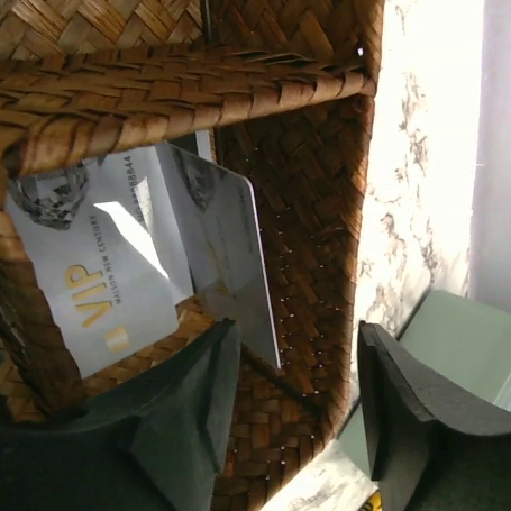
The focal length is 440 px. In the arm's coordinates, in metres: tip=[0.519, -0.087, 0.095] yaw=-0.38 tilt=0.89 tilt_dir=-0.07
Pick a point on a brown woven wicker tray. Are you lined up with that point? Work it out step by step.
Brown woven wicker tray: pixel (64, 81)
Where the gripper would land if lowered straight down: (237, 293)
Offset right in the image ≈ -0.034 m
Offset up in the image ≈ 0.079 m
Image right, in the arm's axes = (cos(yaw), sin(yaw)) = (cos(-0.38), sin(-0.38)) = (0.929, -0.371)
Image up, in the arm's axes = (-sin(yaw), cos(yaw)) = (0.371, 0.929)
Move = offset right × image right + offset up × image up = -0.034 × (0.929, -0.371) + 0.079 × (0.371, 0.929) = (-0.002, 0.086) m
Goal = tip + move = (0.519, -0.087) + (-0.002, 0.086) = (0.517, -0.001) m
Length of the move = √((-0.002)² + 0.086²) = 0.086 m
Lined up (within 0.02 m)? 0.086 ≥ 0.02, so no
